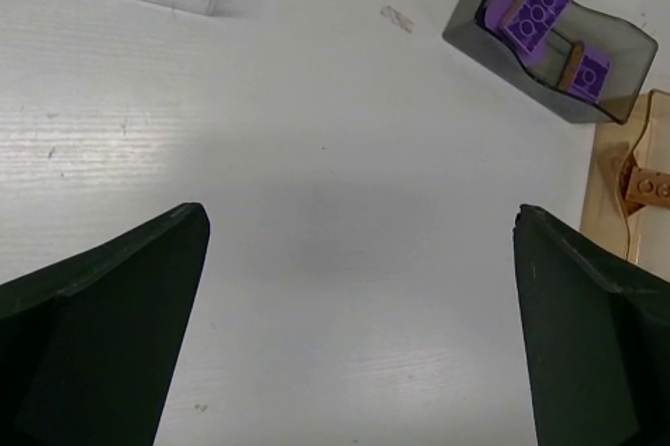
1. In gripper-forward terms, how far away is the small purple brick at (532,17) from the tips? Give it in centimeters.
Estimated 28.1 centimeters.
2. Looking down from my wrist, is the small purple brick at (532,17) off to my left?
no
